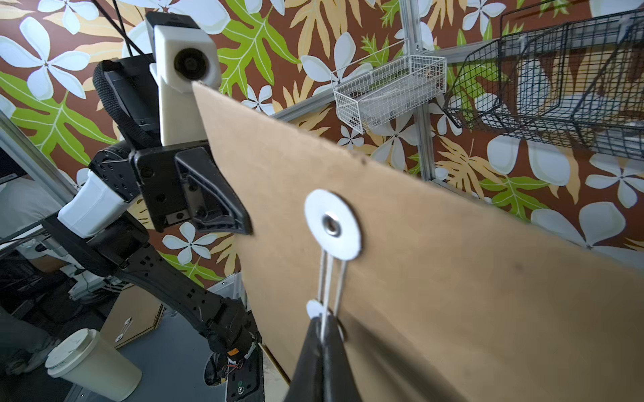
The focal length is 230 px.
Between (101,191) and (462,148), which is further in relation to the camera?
(462,148)

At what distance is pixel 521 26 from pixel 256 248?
2.019 ft

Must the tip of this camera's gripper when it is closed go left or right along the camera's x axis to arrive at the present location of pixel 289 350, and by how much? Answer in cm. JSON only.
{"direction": "left", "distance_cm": 2.6}

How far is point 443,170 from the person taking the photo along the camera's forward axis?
2.729 feet

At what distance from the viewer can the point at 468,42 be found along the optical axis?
1.788 feet

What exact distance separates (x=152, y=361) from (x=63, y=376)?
181 mm

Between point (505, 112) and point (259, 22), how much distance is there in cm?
62.6

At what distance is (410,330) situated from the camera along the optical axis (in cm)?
6.8

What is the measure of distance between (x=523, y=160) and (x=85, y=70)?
3.372ft

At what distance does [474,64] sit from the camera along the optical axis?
54.5 cm

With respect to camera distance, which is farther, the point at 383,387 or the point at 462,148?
the point at 462,148

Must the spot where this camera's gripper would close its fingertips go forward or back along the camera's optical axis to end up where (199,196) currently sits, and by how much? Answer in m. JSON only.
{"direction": "forward", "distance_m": 0.086}

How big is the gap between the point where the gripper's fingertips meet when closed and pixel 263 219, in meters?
0.06

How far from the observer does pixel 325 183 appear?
7.3cm

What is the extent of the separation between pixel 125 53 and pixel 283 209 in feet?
2.19

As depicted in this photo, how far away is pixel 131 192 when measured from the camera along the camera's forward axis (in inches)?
10.84

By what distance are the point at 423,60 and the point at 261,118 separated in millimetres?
736

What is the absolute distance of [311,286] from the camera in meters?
0.11

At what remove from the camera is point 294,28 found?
591mm

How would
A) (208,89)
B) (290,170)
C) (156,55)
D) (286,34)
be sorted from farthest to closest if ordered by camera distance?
(286,34)
(156,55)
(208,89)
(290,170)

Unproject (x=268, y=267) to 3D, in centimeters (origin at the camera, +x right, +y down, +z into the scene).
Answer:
(-3.4, 4.1, 14.9)

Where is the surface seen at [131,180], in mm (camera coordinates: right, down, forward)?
(-219, -22, 261)

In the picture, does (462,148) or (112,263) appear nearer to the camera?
(112,263)

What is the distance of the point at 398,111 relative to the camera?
1.933 feet

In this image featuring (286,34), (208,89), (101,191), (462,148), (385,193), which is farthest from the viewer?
(462,148)

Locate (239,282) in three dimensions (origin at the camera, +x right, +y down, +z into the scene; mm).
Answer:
(-274, 262, 769)

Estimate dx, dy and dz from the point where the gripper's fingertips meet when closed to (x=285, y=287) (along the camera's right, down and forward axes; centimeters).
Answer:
(-2.1, -0.1, 4.1)
